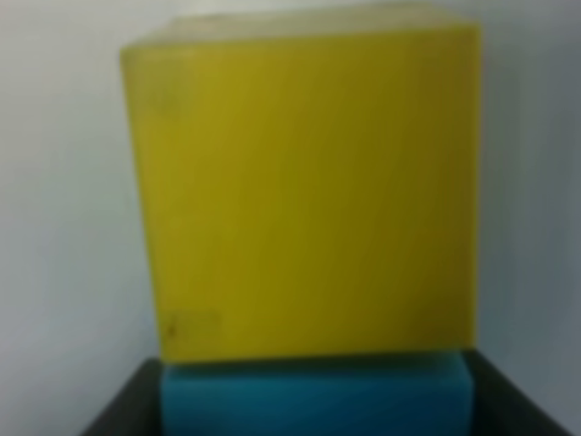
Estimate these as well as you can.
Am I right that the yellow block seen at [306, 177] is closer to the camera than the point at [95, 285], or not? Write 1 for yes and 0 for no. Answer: 1
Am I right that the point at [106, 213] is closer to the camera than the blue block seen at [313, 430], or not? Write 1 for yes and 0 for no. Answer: 0
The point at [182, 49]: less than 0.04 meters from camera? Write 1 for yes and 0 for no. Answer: 0
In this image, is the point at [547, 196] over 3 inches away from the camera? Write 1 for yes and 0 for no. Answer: 1
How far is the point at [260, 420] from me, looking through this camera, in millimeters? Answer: 98 millimeters
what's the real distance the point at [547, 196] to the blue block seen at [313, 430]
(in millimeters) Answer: 61 millimeters
